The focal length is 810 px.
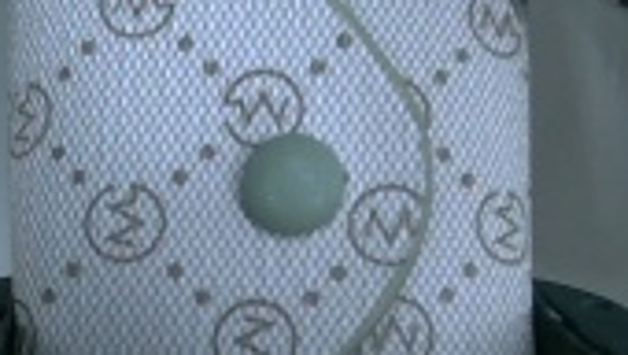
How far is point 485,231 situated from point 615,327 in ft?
0.054

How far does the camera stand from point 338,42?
3.33 inches

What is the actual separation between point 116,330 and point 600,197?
0.271 feet

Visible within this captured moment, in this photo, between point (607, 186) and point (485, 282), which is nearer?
point (485, 282)

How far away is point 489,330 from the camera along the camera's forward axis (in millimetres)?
84

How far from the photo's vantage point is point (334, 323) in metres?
0.080

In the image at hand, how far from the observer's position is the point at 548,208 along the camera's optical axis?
0.431 ft

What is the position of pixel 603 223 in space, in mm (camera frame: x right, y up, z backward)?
(43, -7, -128)

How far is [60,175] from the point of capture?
79mm

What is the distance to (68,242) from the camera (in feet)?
0.257

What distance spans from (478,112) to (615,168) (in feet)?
0.164

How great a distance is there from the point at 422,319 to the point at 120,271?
31 mm

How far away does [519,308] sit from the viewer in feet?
0.284

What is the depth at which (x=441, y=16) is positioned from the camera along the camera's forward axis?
88mm

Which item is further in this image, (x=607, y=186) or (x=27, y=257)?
(x=607, y=186)

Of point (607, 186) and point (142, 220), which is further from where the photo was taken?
point (607, 186)

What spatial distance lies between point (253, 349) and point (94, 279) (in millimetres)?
17

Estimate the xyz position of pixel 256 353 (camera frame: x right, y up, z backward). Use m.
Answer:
(-0.006, -0.017, -0.078)

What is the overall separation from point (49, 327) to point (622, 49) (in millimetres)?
88

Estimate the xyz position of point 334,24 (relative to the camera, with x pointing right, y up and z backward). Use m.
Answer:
(0.002, 0.015, -0.085)

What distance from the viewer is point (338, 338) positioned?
0.263ft
